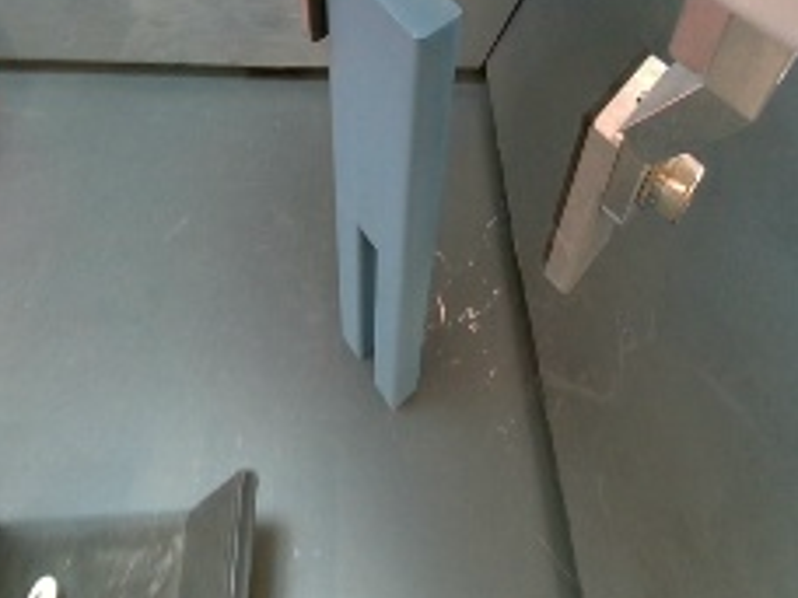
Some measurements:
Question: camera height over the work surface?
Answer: 22.7 cm

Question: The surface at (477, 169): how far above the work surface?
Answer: 0.0 cm

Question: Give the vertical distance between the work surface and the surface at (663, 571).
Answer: 3.3 cm

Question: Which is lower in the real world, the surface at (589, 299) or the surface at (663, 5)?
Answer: the surface at (589, 299)

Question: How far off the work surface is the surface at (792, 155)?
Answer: 9.1 cm

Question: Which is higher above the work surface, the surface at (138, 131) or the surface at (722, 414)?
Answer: the surface at (722, 414)

